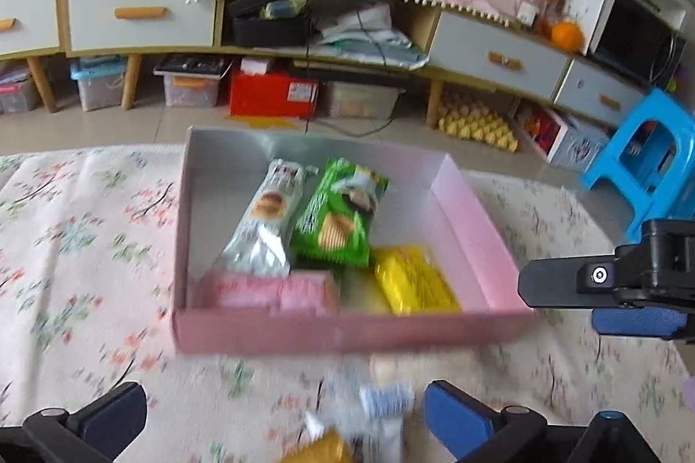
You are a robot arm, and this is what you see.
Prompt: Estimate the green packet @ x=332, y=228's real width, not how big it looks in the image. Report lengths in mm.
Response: 47 mm

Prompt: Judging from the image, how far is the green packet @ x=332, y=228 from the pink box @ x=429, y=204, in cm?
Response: 15.4 cm

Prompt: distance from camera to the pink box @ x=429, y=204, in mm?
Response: 402 mm

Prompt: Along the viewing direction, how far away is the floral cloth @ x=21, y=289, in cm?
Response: 27.1 cm

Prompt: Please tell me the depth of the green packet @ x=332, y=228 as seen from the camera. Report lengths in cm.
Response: 29.9 cm

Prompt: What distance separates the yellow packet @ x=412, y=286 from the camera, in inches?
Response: 11.7 in

